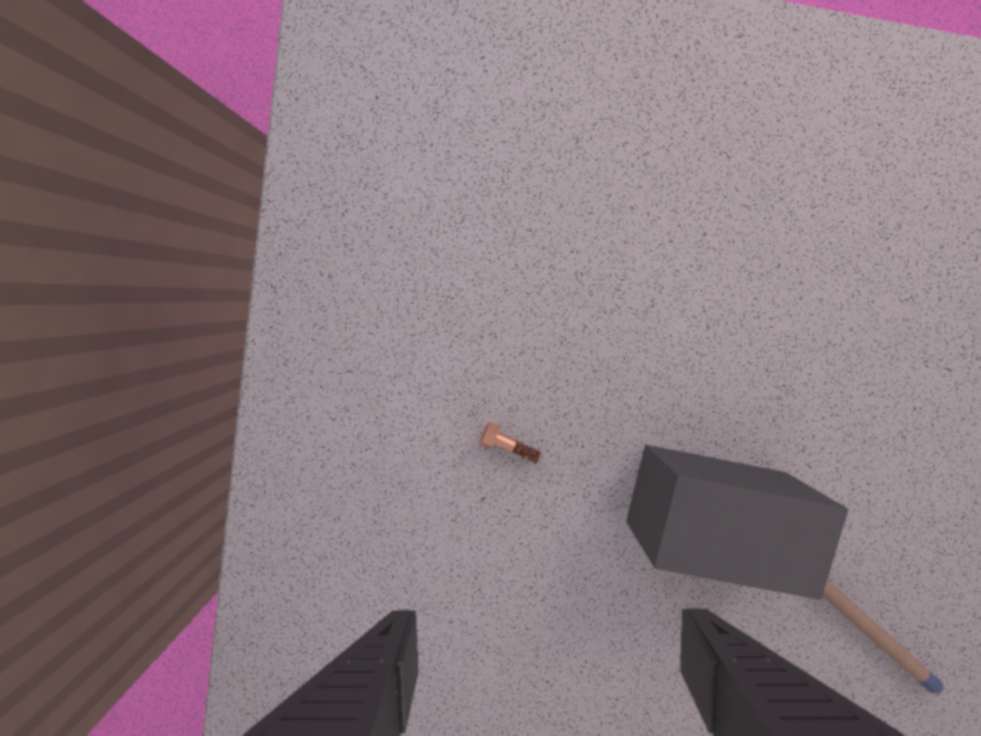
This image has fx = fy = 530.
| the block left-right relation to gripper | Right |
| required fingertip move to reach the bolt | Left: 0.8 cm, up: 0.2 cm, forward: 16.1 cm |
| the pen distance along gripper axis | 16.6 cm |
| the block distance along gripper axis | 12.0 cm |
| Euclidean distance to the spot at pixel [702, 382] from fingertips | 20.4 cm |
| side offset from the gripper to the pen | Right: 20.8 cm |
| claw tip to the spot at pixel [731, 74] distance | 28.4 cm |
| the spot at pixel [704, 453] horizontal side vs hand | Right |
